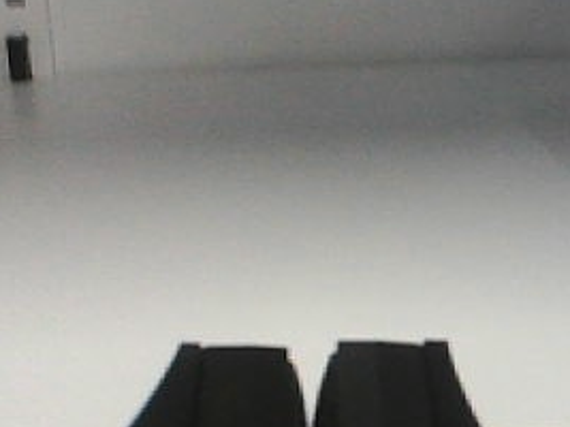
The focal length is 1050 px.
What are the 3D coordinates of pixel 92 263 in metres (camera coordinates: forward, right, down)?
(0.315, -0.057, 0.015)

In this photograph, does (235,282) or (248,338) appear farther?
(235,282)

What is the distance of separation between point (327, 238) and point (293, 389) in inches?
8.57

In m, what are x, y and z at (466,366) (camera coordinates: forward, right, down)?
(0.247, 0.042, 0.035)

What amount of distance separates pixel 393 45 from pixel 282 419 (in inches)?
18.48

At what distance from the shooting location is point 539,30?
555 mm

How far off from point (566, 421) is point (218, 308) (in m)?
0.098

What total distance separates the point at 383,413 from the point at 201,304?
186 mm

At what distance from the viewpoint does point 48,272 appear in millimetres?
311

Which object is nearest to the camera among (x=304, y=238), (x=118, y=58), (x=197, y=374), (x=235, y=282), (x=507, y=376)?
(x=197, y=374)

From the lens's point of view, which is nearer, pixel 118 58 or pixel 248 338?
pixel 248 338

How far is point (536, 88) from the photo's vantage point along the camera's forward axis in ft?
1.624

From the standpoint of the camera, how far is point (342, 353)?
0.363 ft

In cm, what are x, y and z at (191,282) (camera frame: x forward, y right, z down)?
(29.8, -2.6, 1.9)

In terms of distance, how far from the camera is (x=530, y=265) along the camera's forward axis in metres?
0.299

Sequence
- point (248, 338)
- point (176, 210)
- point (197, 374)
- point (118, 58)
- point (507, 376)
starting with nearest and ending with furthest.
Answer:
point (197, 374), point (507, 376), point (248, 338), point (176, 210), point (118, 58)

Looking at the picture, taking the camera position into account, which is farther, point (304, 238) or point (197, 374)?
point (304, 238)

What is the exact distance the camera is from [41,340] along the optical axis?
0.883ft

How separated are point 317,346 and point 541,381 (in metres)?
0.054

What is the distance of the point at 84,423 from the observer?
0.754ft

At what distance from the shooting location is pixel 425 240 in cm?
32.0

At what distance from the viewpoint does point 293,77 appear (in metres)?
0.533

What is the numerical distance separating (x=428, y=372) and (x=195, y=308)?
6.94 inches
